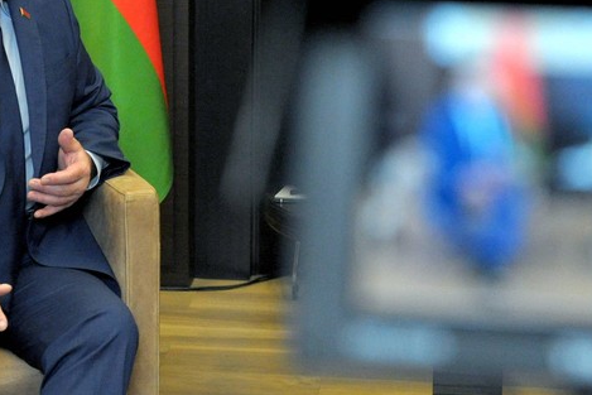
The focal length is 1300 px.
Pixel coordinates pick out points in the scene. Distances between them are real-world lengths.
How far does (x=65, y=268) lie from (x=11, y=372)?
25 cm

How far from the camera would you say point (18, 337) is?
2315mm

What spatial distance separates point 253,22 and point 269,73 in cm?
278

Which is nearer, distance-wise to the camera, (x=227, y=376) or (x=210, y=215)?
(x=227, y=376)

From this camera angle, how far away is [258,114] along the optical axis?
2429 mm

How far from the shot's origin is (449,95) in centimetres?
110

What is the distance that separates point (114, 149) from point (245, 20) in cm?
166

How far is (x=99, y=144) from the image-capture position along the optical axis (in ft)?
8.19

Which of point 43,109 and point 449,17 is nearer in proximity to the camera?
point 449,17

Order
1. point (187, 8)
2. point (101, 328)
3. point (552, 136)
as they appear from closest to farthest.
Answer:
point (552, 136), point (101, 328), point (187, 8)

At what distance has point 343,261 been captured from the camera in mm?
1143

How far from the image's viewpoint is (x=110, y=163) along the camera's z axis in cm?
249

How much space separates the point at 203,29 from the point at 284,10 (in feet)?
9.93

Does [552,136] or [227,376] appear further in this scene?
[227,376]

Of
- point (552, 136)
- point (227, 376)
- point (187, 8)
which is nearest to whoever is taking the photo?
point (552, 136)

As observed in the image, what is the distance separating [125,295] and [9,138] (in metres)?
0.37

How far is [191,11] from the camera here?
406 centimetres

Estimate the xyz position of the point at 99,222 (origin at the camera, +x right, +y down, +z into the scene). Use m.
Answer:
(-0.38, 0.05, 2.50)

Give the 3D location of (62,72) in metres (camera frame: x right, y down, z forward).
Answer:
(-0.46, -0.24, 2.51)

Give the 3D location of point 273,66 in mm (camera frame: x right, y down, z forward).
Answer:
(-22, -129, 1276)

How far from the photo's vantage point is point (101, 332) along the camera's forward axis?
7.26 feet

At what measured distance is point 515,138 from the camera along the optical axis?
1094mm

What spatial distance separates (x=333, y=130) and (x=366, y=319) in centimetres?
17
